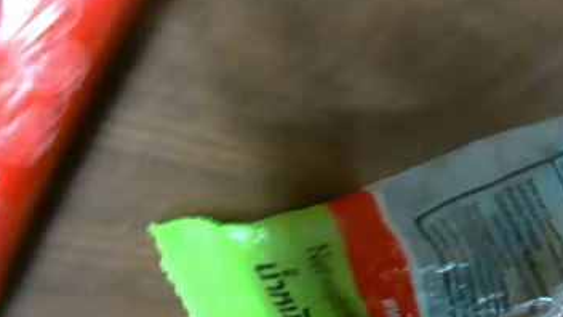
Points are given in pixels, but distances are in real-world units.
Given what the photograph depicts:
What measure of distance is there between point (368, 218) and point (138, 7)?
0.045 m

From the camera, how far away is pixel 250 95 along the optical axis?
81 millimetres

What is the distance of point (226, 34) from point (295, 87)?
0.041 ft

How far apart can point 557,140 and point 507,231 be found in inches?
0.72

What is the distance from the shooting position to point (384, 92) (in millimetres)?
85

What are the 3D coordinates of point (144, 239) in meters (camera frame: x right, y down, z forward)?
(-0.021, 0.013, 0.085)

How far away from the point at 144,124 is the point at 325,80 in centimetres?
2.8

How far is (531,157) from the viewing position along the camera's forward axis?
0.084 m

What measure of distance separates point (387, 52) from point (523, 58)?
2.6 cm

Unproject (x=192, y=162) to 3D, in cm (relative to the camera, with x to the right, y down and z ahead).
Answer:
(-1.3, 0.1, 8.2)

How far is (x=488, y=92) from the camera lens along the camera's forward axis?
8.9 cm

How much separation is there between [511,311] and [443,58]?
4.5 cm

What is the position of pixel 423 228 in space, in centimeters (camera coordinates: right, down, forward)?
(2.3, 1.1, 8.2)

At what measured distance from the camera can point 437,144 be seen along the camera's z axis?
0.296 ft

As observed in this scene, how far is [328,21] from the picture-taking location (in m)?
0.080

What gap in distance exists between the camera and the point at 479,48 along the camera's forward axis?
0.086 metres

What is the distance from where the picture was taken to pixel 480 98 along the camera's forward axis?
0.293 feet

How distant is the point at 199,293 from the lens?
0.280 ft
